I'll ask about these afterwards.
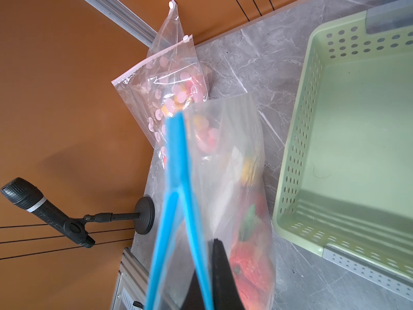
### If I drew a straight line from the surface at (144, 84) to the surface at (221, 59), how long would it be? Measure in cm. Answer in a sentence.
The estimated distance from the surface at (221, 59) to the surface at (144, 84) is 23.0 cm.

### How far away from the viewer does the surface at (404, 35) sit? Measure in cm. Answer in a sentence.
From the viewpoint of this photo, the surface at (404, 35) is 21.7 cm away.

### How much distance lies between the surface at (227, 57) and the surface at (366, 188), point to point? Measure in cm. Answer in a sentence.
The straight-line distance between the surface at (227, 57) and the surface at (366, 188) is 43.1 cm.

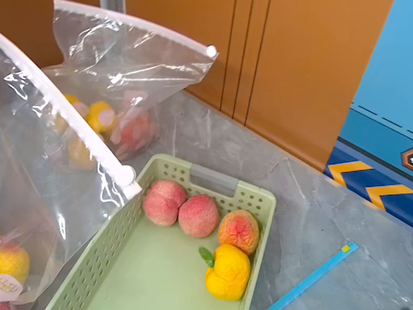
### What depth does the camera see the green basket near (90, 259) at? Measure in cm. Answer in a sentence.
The scene depth at the green basket near (90, 259) is 47.0 cm.

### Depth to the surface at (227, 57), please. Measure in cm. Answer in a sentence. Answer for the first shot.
From where the picture was taken, the surface at (227, 57) is about 49.1 cm away.

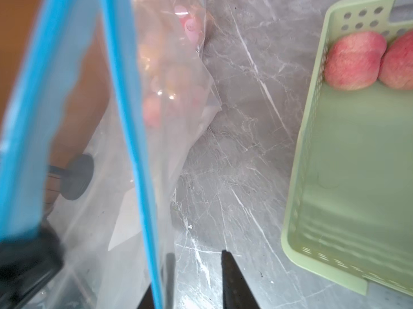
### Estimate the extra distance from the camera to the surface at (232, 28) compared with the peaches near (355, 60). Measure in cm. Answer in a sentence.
Along the optical axis, the surface at (232, 28) is offset behind the peaches near (355, 60) by 19.1 cm.

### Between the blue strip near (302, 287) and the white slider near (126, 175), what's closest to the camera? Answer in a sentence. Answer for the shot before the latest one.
Looking at the blue strip near (302, 287) and the white slider near (126, 175), what sits nearer the lens is the white slider.

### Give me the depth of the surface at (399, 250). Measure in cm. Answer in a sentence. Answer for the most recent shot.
The surface at (399, 250) has a depth from the camera of 21.0 cm.

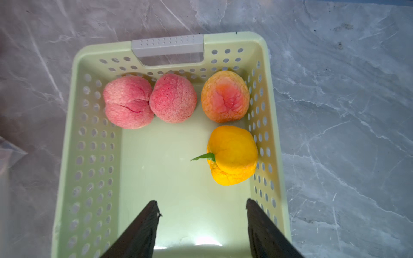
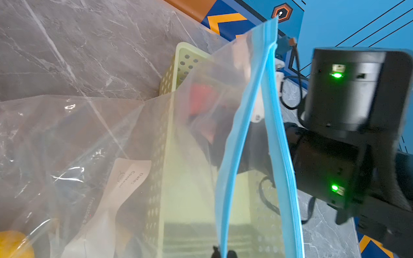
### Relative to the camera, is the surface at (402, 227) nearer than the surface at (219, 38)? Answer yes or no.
yes

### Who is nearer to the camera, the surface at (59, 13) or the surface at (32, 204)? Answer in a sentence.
Between the surface at (59, 13) and the surface at (32, 204), the one closer to the camera is the surface at (32, 204).

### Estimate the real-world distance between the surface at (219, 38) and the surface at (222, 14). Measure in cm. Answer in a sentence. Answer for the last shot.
The direct distance between the surface at (219, 38) and the surface at (222, 14) works out to 4.9 cm.

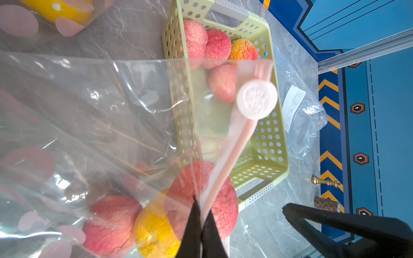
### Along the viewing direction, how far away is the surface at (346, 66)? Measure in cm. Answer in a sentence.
The estimated depth of the surface at (346, 66) from the camera is 66.7 cm.

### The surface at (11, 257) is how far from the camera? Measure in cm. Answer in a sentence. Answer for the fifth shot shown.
The camera is separated from the surface at (11, 257) by 21.5 cm.

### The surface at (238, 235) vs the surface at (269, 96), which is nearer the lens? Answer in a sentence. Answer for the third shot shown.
Comparing how far the surface at (238, 235) and the surface at (269, 96) are from the camera, the nearer is the surface at (238, 235).

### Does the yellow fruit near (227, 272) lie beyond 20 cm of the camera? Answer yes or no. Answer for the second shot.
yes

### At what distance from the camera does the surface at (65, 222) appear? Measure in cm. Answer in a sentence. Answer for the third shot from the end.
The surface at (65, 222) has a depth from the camera of 14.4 cm.

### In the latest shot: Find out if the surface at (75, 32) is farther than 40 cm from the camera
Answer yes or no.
no

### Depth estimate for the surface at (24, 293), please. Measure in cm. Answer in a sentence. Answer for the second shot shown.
Seen from the camera, the surface at (24, 293) lies at a depth of 39.7 cm.

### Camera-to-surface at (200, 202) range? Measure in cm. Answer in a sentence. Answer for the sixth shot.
The surface at (200, 202) sits 8.9 cm from the camera.

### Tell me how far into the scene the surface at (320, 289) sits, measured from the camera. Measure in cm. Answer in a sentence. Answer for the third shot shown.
From where the picture was taken, the surface at (320, 289) is about 22.6 cm away.

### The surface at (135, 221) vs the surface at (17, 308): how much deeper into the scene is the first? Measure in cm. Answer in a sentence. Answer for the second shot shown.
Seen from the camera, the surface at (135, 221) lies further off than the surface at (17, 308) by about 14.2 cm.

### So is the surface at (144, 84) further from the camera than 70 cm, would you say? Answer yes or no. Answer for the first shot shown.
no

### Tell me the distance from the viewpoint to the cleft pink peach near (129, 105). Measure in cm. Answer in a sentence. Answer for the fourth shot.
Seen from the camera, the cleft pink peach near (129, 105) lies at a depth of 17.5 cm.

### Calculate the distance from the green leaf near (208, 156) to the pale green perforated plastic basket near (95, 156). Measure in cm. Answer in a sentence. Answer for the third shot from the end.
The distance from the green leaf near (208, 156) to the pale green perforated plastic basket near (95, 156) is 13.9 cm.

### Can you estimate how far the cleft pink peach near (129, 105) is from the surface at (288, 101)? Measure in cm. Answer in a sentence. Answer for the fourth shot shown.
A straight line from the surface at (288, 101) to the cleft pink peach near (129, 105) would be 22.7 cm long.

